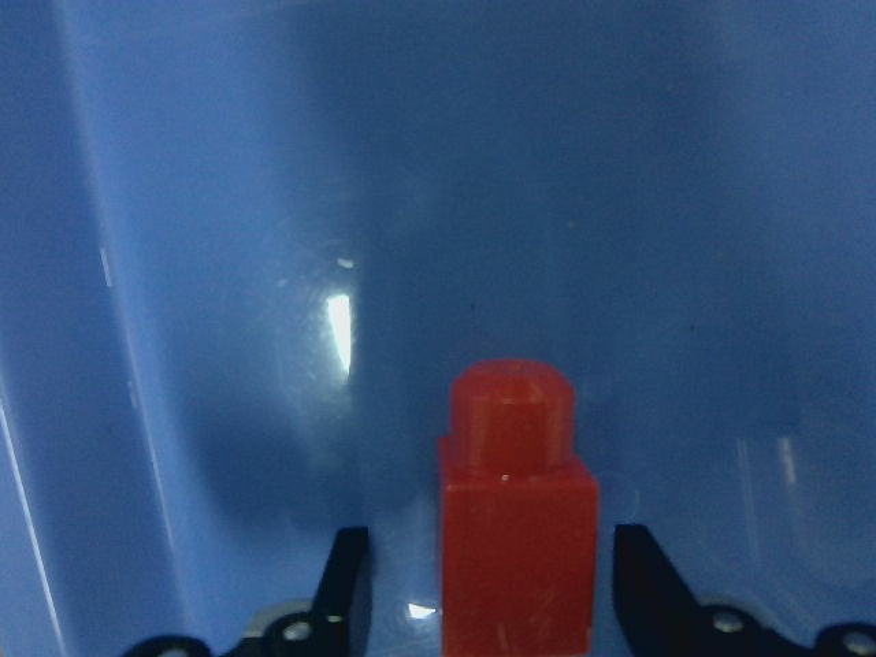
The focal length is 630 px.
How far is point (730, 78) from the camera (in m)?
0.146
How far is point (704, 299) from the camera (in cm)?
15.4
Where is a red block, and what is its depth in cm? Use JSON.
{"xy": [518, 493], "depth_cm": 12.9}
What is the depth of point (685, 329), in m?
0.155
